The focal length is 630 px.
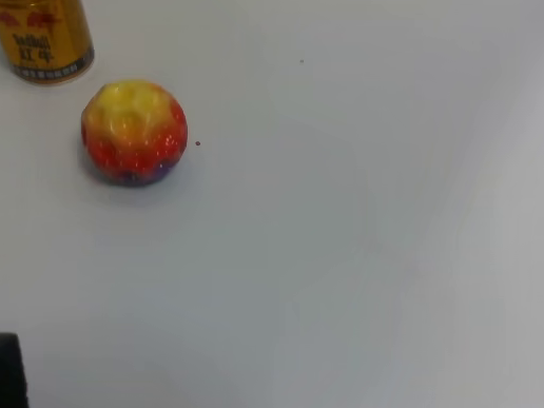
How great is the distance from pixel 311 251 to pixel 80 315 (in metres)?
0.13

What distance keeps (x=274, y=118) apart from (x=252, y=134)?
0.02m

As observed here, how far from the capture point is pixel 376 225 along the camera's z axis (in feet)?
1.22

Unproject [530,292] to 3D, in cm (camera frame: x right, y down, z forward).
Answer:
(14.1, 4.8, 34.6)

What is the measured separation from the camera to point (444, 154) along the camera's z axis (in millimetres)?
407

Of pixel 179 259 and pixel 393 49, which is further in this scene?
pixel 393 49

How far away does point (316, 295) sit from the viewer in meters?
0.34

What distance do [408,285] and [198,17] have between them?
267mm

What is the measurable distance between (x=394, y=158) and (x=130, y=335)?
195 millimetres

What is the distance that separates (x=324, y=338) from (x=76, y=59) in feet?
0.80

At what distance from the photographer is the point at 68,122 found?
16.48 inches

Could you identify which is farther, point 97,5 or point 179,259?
point 97,5

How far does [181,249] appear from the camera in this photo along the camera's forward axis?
1.179ft

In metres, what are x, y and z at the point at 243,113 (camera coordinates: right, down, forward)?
(-0.019, -0.061, 0.427)

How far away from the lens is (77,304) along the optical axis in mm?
337

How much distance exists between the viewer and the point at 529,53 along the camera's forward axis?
467 millimetres

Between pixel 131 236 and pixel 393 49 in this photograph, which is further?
pixel 393 49

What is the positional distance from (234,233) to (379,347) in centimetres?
10.4

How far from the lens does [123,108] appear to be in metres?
0.35

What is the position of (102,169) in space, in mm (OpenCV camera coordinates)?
(-96, -20, 364)

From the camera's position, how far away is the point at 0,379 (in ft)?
0.35
